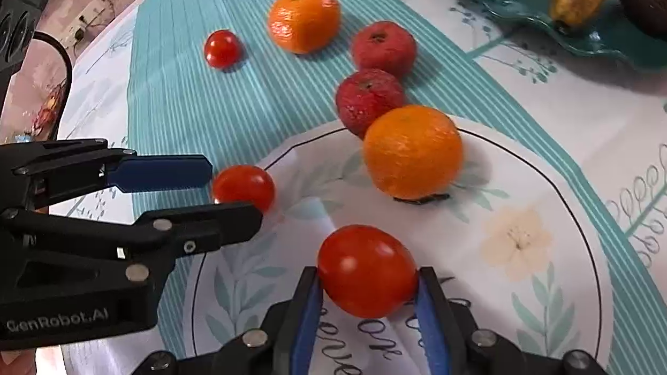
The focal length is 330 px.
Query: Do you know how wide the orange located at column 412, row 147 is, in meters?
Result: Approximately 0.038 m.
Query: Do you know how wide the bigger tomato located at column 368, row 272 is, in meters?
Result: Approximately 0.032 m.
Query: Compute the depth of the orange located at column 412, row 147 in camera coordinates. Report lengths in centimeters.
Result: Estimated at 11.9 cm.
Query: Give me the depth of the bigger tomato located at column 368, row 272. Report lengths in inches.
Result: The camera is 4.2 in from the bigger tomato located at column 368, row 272.
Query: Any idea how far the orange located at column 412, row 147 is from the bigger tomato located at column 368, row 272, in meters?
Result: They're about 0.048 m apart.
